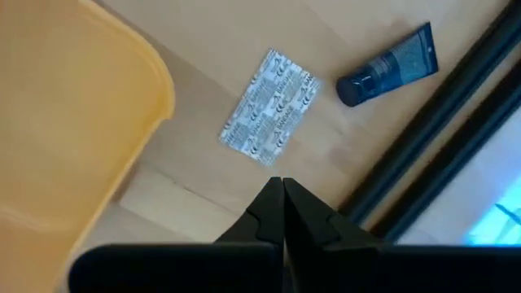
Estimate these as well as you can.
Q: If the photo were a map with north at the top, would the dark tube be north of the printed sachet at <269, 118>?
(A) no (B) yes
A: B
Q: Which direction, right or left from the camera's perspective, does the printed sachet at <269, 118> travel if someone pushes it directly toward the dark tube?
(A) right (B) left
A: A
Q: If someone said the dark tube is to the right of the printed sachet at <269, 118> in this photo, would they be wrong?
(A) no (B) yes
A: A
